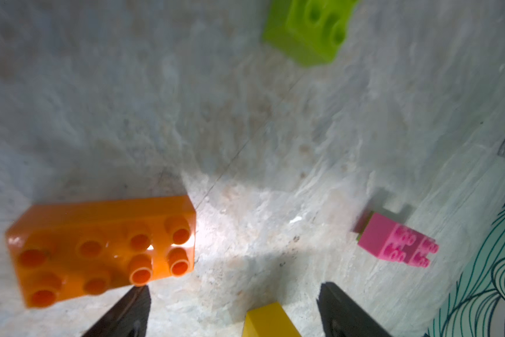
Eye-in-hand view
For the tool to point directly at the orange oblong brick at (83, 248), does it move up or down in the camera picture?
up
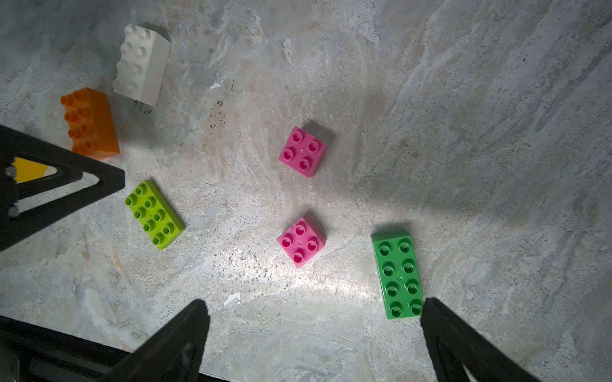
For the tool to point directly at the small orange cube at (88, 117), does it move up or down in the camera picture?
up
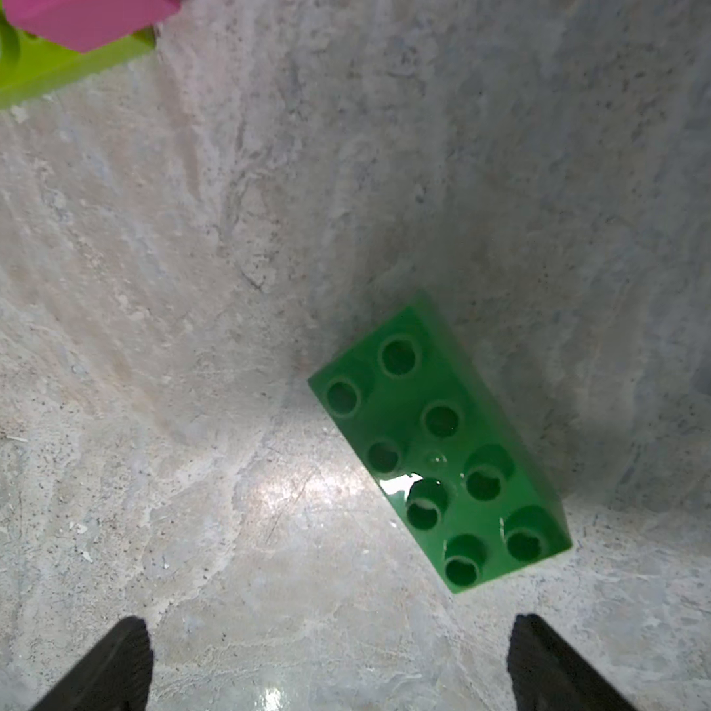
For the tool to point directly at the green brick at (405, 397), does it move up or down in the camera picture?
up
